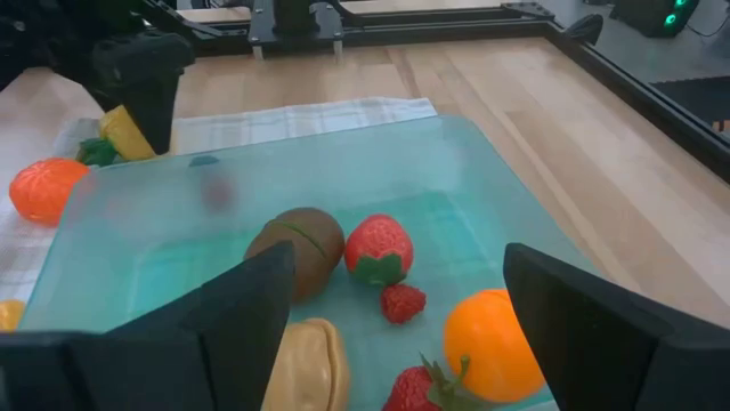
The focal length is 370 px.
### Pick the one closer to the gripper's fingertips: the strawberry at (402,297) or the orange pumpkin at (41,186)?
strawberry

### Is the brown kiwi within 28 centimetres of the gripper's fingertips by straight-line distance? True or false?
true

